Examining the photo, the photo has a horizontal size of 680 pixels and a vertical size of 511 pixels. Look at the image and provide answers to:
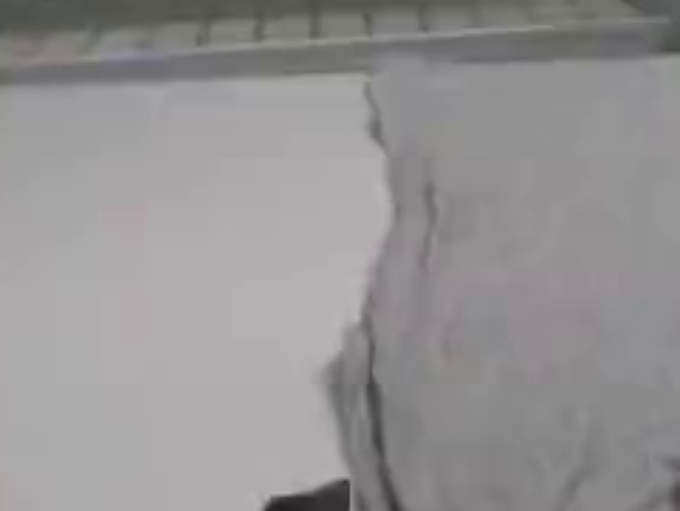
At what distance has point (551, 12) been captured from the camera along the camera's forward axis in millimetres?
1037

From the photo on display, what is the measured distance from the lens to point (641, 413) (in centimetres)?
25.0

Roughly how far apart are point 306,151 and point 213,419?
0.732 feet

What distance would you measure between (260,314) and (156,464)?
81mm

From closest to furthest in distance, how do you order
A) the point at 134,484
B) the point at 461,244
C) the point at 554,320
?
the point at 134,484 → the point at 554,320 → the point at 461,244

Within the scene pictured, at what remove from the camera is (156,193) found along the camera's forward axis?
1.431ft

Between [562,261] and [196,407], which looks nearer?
[196,407]

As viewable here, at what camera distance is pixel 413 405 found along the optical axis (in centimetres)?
26.8

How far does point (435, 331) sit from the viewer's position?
0.304 meters

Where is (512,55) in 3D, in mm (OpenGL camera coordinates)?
(177, 203, -940)

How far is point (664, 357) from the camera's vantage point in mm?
276

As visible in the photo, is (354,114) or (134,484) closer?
(134,484)

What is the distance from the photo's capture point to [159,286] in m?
0.354

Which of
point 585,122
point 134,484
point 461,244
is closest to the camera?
point 134,484

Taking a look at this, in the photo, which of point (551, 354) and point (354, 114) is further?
point (354, 114)

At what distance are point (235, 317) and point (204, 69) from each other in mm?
669

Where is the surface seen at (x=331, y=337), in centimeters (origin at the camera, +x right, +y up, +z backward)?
(-0.2, -2.7, -31.1)

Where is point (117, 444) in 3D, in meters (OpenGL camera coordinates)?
(-0.061, -0.053, -0.269)

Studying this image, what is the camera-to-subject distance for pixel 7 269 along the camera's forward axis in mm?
376

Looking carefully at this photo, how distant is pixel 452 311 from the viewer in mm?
315

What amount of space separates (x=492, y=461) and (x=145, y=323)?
0.460ft

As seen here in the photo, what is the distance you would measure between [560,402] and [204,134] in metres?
0.298

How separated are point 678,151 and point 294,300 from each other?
207 millimetres
